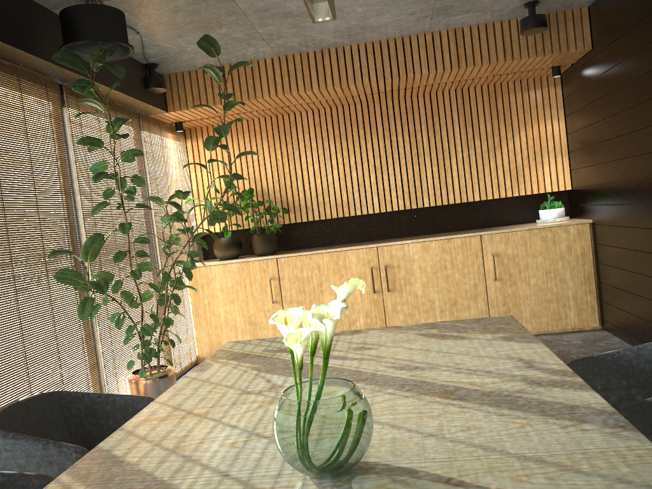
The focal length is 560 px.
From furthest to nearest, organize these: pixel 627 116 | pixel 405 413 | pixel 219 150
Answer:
pixel 219 150
pixel 627 116
pixel 405 413

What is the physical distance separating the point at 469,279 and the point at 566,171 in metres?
1.90

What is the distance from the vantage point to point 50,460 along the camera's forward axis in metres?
2.37

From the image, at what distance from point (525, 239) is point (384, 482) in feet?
18.1

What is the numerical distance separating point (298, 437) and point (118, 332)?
4.21 meters

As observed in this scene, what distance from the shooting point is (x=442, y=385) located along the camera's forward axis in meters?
2.29

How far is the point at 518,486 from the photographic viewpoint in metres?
1.43

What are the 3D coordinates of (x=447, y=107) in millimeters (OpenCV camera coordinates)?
(1539, -1741, 7164)

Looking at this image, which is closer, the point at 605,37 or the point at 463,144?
the point at 605,37

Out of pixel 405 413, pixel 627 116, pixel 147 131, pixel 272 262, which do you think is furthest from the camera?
pixel 272 262

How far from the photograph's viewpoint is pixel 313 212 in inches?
301

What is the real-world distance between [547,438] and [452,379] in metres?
0.69

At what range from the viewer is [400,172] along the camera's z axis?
24.6 feet

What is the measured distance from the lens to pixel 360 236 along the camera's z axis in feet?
24.9

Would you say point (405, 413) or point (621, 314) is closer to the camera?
point (405, 413)

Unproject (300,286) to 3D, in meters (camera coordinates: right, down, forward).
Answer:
(-0.31, 0.52, 6.92)

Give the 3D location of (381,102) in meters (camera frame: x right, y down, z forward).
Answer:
(0.72, -1.82, 7.26)

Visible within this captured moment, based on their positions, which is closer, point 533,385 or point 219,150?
point 533,385

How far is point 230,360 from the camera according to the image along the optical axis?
317cm

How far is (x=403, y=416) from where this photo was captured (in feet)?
6.56

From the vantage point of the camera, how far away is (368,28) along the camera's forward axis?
18.7 ft

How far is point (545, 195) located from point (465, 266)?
1607 mm

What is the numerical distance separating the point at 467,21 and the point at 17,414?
17.5 feet
